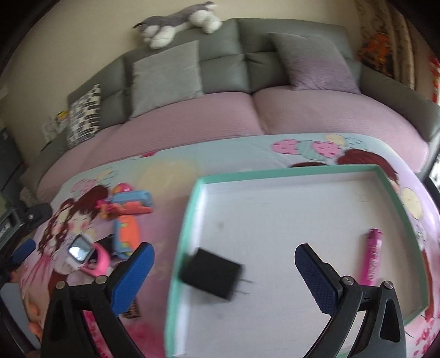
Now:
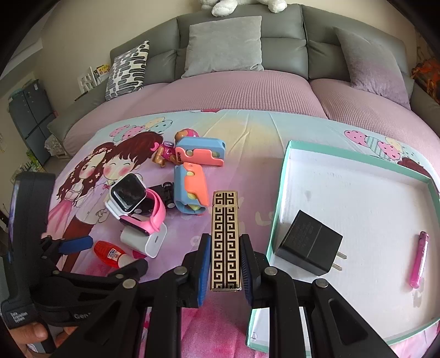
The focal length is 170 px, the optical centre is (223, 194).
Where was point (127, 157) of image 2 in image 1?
[85, 213]
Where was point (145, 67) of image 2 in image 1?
[99, 111]
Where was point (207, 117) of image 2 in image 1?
[144, 162]
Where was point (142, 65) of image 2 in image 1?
[95, 110]
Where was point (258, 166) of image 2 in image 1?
[179, 207]
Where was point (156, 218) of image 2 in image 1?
[100, 266]
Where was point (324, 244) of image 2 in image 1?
[222, 275]
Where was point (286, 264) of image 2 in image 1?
[200, 292]
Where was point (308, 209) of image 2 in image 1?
[219, 240]
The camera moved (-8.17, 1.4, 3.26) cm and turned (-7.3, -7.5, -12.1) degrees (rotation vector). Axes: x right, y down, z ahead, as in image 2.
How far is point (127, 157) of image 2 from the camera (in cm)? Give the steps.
Same point in image 1: (85, 213)
Lens distortion: too large to triangulate
Depth: about 29.7 cm
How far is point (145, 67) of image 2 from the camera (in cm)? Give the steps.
Same point in image 1: (99, 111)
Lens distortion: too large to triangulate
Depth: about 79.7 cm
